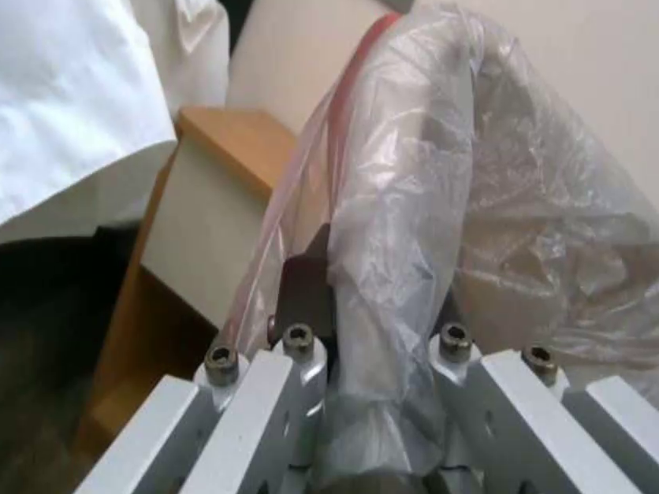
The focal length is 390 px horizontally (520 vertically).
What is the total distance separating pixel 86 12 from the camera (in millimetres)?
180

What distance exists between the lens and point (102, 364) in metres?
0.55

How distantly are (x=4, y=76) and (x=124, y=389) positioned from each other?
558 mm

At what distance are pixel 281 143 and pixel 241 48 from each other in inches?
9.23

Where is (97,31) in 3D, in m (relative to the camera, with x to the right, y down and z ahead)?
(-0.111, -0.077, 0.182)

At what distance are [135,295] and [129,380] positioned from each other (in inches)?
7.60

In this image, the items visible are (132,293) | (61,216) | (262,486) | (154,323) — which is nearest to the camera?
(262,486)

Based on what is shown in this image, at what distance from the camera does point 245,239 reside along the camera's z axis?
1.523ft

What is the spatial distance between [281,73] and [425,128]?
706 mm

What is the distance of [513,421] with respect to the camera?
7.6 cm

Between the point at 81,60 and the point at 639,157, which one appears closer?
the point at 81,60

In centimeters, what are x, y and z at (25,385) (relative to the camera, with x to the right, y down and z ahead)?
(-48.8, 16.7, 60.8)

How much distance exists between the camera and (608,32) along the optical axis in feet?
2.17

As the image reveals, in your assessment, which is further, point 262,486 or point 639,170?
point 639,170

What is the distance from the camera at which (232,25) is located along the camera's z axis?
0.74m

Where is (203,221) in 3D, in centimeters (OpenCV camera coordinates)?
(-15.3, -2.3, 47.1)

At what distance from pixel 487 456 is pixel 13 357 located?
0.78 metres

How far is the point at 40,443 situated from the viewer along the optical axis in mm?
570

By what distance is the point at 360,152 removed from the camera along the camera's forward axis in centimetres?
11.2

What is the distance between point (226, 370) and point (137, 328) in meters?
0.56

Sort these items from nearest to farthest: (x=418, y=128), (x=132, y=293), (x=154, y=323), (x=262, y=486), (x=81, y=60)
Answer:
(x=262, y=486) → (x=418, y=128) → (x=81, y=60) → (x=132, y=293) → (x=154, y=323)

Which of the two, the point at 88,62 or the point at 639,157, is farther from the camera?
the point at 639,157

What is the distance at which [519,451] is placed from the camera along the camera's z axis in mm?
74
